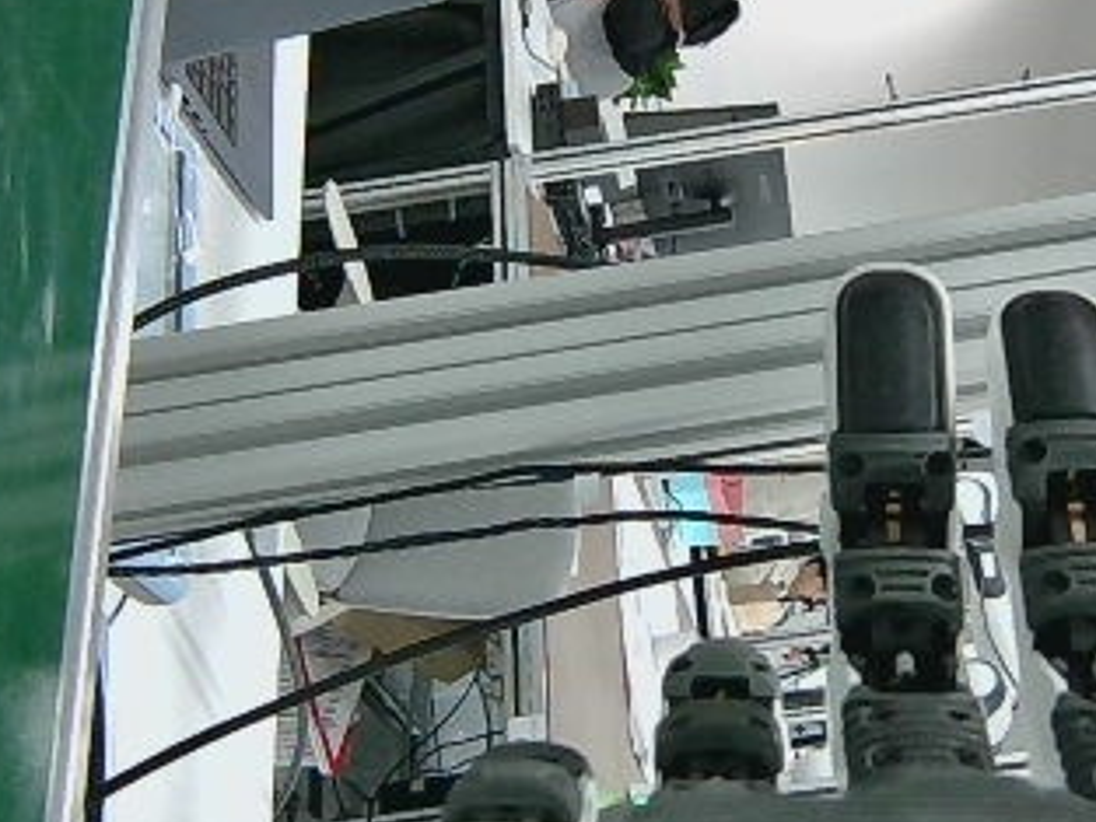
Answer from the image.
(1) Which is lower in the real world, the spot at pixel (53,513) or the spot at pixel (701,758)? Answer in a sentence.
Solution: It's the spot at pixel (53,513).
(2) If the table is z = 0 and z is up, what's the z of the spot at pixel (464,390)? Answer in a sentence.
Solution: It's 58 millimeters up.
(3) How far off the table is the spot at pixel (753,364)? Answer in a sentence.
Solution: It's 149 millimeters up.
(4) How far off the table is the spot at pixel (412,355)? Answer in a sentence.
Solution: It's 42 millimeters up.
